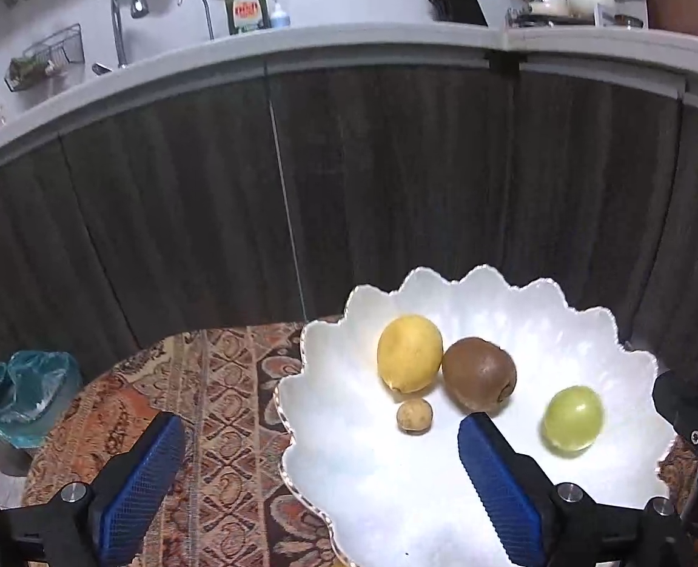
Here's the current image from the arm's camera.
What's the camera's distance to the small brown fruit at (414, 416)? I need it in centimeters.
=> ~25.3 cm
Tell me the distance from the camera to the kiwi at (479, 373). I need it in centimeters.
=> ~25.1 cm
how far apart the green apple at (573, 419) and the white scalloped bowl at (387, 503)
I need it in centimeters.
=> ~14.3 cm
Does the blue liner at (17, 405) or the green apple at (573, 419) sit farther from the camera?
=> the blue liner
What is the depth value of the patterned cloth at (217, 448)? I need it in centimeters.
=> ~26.0 cm
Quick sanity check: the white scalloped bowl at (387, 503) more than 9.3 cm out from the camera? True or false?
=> true
